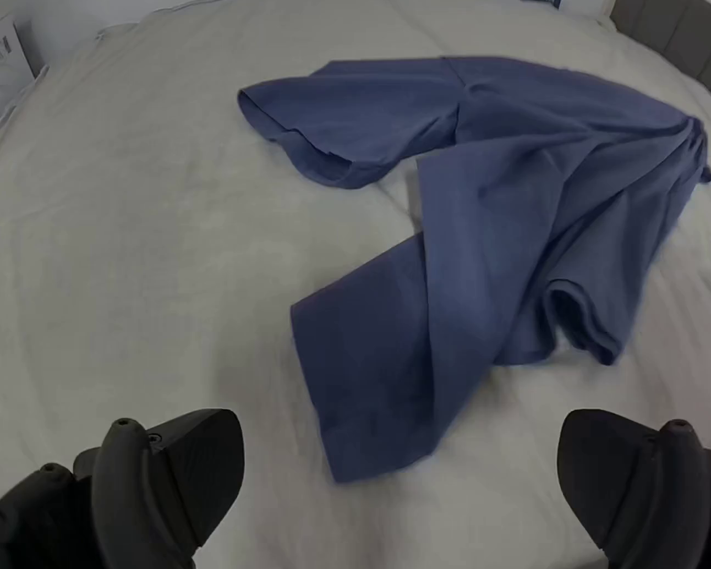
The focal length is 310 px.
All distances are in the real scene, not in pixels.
### Compute the norm of the vector from pixel [241, 329] to pixel [138, 167].
17.8 centimeters

### Give the depth of pixel [476, 356] relative to the camera.
14.0 centimeters

### Pixel [241, 329] — depth?
15.4 centimeters

